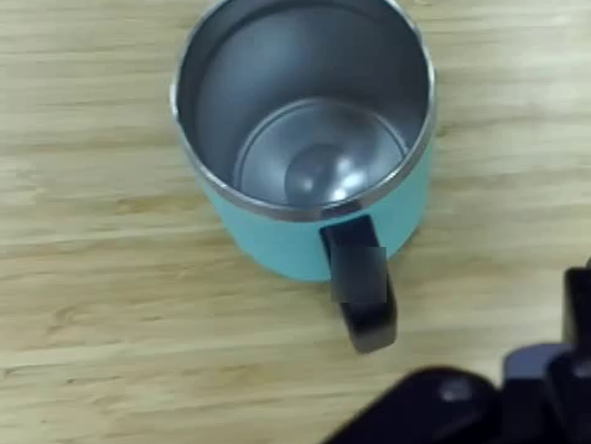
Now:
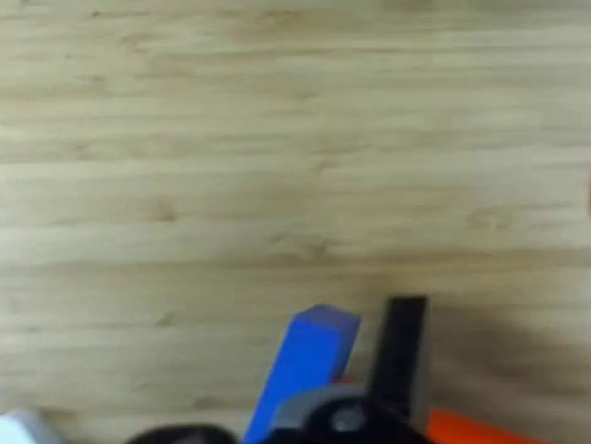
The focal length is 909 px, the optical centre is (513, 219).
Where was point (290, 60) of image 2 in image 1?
[246, 409]
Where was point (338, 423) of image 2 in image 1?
on the gripper
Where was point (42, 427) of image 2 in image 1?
out of view
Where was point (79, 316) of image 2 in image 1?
out of view
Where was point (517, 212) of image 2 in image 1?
out of view
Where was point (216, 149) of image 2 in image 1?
out of view
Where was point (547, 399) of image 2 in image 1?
out of view
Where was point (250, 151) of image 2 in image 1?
out of view
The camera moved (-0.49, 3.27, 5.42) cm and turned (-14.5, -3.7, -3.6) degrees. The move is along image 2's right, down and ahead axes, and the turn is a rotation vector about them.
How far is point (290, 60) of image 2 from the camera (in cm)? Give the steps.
Same point in image 1: (246, 409)
Lens distortion: small
With the camera's turn undone = (246, 409) rotated by (14.5, 3.7, 3.6) degrees = (309, 160)
Shift in y = 160 - 60 = 100 px
Pixels from centre = 160 - 219 = -59 px
Depth = (focal length · move down - pixels from centre · move ahead) / shift = (909 · 3.27 - (-59) · 5.42) / 100 = (2972.43 - (-319.78)) / 100 = 3292.21 / 100 = 32.9 cm
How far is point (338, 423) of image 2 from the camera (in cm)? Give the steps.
Same point in image 1: it moves with the camera, so can't triangulate
Depth ≈ 11.3 cm
